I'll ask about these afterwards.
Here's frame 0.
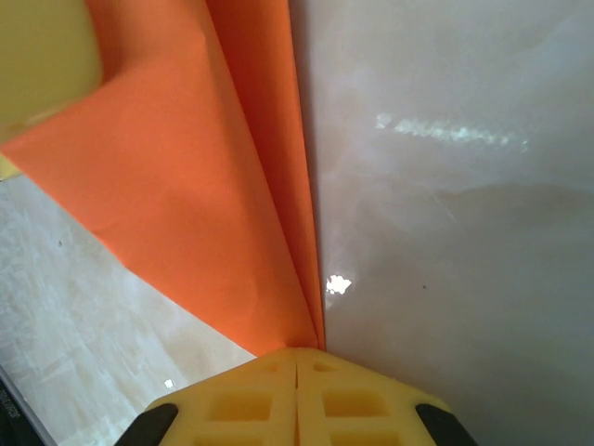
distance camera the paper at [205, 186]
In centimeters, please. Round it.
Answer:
~9 centimeters.
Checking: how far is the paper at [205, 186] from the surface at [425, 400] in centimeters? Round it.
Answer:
~6 centimeters.
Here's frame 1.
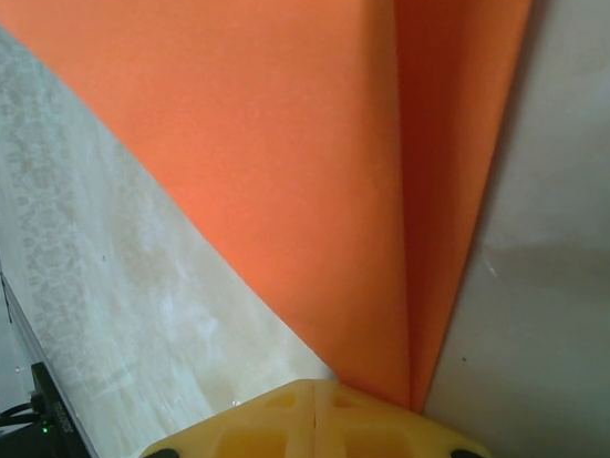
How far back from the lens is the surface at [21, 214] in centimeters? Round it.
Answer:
~36 centimeters.
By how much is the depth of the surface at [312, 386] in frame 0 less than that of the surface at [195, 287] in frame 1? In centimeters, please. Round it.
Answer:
7 centimeters.
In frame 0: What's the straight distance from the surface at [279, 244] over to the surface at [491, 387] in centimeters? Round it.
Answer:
~5 centimeters.
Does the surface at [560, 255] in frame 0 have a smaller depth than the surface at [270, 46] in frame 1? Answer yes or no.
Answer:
Yes.
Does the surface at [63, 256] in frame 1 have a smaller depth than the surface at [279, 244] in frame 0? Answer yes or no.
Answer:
No.
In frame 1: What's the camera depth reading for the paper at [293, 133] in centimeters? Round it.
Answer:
~8 centimeters.
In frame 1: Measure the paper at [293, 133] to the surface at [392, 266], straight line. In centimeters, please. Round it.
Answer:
~3 centimeters.
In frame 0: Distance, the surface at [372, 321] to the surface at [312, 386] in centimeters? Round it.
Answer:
~2 centimeters.
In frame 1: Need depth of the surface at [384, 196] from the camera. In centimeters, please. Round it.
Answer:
~7 centimeters.
